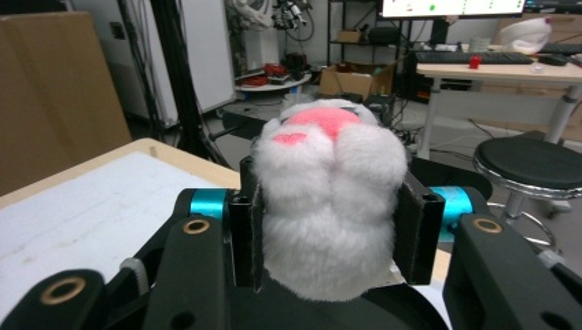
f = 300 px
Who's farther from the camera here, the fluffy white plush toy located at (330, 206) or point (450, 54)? Point (450, 54)
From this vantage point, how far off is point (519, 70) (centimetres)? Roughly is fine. 112 centimetres
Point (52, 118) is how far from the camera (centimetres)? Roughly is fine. 163 centimetres
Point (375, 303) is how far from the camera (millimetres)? 326 millimetres
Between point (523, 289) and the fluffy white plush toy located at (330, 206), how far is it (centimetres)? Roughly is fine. 5 centimetres
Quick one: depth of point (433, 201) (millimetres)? 76 millimetres
